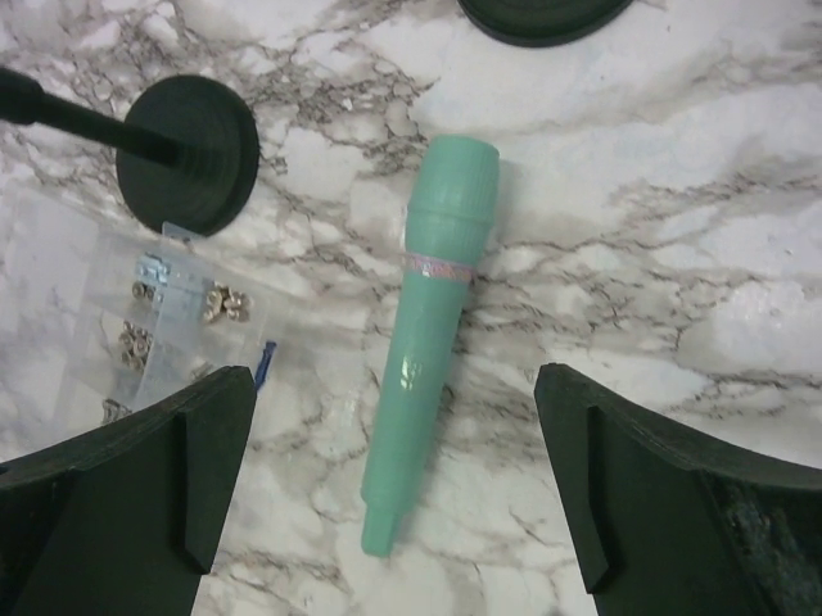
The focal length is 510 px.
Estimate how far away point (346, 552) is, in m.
0.31
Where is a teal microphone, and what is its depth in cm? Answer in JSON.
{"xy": [450, 223], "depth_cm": 24.5}
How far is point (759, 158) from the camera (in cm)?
23.9
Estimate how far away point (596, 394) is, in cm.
11.1
